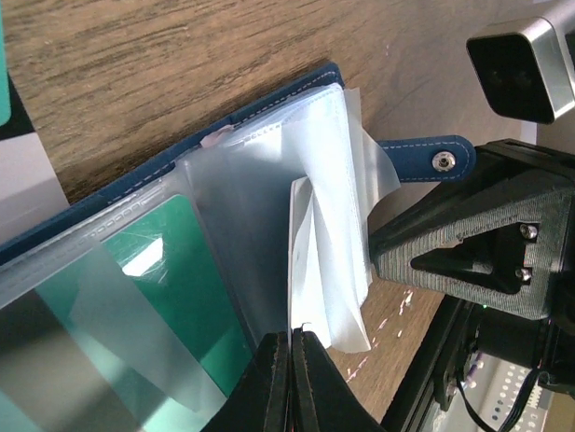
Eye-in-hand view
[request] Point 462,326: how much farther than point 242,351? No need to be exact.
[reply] 224 mm
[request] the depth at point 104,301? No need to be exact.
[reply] 84 mm
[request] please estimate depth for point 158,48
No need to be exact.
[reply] 87 mm
